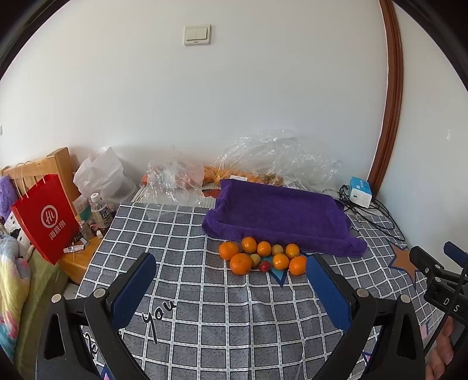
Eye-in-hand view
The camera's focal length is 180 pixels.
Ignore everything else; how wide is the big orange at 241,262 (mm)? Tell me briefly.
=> The span of the big orange at 241,262 from edge to edge is 40 mm.
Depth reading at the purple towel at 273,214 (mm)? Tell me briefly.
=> The purple towel at 273,214 appears at a camera distance of 476 mm.
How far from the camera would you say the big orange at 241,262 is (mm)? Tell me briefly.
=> The distance between the lens and the big orange at 241,262 is 314 mm.
